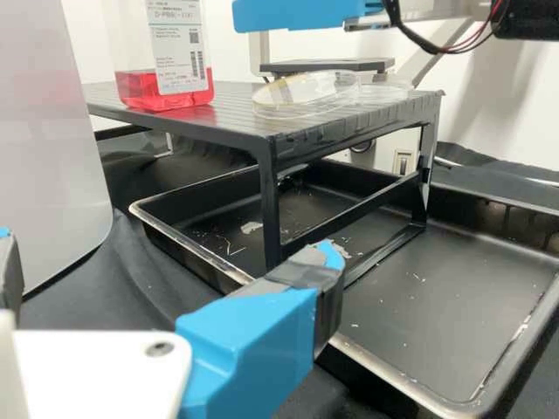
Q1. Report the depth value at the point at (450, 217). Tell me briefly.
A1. About 428 millimeters from the camera.

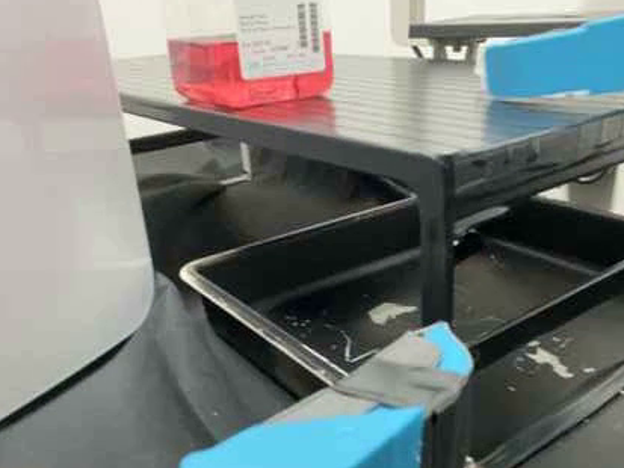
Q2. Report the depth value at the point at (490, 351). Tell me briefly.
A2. About 262 millimeters from the camera.

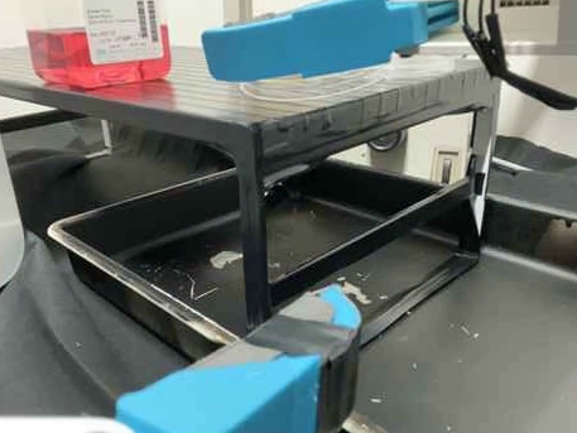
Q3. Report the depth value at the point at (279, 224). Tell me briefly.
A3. About 516 millimeters from the camera.

